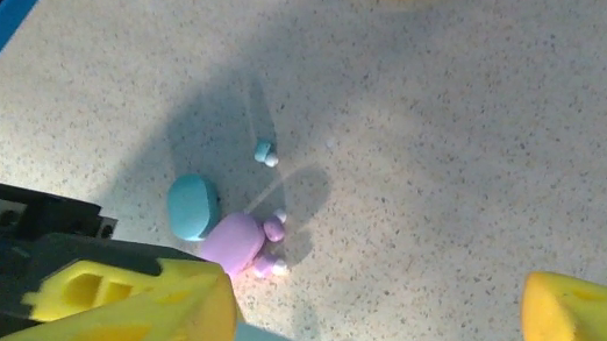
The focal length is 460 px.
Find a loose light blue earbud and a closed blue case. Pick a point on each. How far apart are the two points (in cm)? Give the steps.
Loose light blue earbud: pixel (265, 151), depth ≈ 41.4 cm
Closed blue case: pixel (192, 204), depth ≈ 39.9 cm
Gap in the image plane ≈ 7.6 cm
Depth gap = 41.4 - 39.9 = 1.5 cm
Distance = √(gap in the image plane² + depth gap²) = √(7.6² + 1.5²) = 7.7 cm
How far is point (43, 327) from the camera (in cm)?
6.9
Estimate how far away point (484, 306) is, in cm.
34.2
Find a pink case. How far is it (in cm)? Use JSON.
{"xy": [234, 242], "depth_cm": 37.8}
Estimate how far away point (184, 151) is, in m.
0.45
